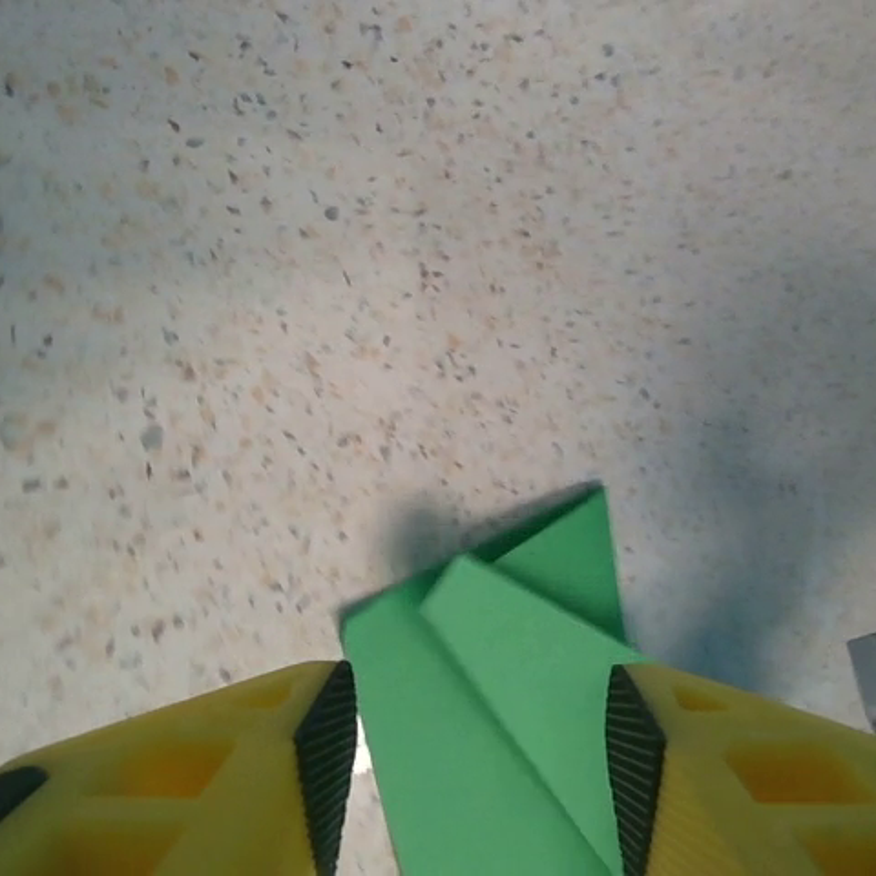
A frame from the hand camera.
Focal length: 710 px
1. hand lined up w/ the paper at pixel (508, 677) to within 2.9 cm? (yes/no)
No.
2. how far ahead of the gripper tips is the paper at pixel (508, 677) along its axis
A rough figure will do.
7 cm.
